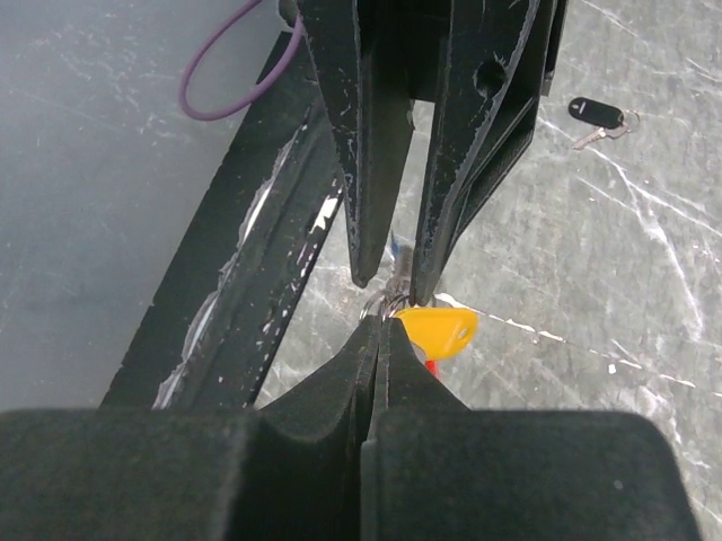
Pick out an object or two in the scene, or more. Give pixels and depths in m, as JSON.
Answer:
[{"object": "black-headed key", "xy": [597, 114], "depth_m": 0.423}, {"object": "yellow-headed key", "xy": [438, 333], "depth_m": 0.167}]

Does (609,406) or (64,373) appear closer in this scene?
(609,406)

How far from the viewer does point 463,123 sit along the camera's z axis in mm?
132

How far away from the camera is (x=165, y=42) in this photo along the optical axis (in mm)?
517

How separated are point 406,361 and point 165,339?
36.4 centimetres

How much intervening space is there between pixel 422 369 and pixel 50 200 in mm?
500

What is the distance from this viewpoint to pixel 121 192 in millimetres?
474

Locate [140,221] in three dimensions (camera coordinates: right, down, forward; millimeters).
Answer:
(-200, -45, 461)

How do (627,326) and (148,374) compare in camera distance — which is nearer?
(627,326)

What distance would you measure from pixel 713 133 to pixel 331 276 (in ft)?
1.175

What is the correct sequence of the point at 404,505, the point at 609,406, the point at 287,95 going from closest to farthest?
1. the point at 404,505
2. the point at 609,406
3. the point at 287,95

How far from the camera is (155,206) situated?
1.520 ft

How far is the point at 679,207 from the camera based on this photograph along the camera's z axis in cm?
39.0

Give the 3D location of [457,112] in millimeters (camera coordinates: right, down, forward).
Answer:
(26, -43, 131)

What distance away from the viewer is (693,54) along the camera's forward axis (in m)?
0.427

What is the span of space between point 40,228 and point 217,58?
0.767 ft

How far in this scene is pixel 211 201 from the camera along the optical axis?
0.455m

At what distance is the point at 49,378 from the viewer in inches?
17.02
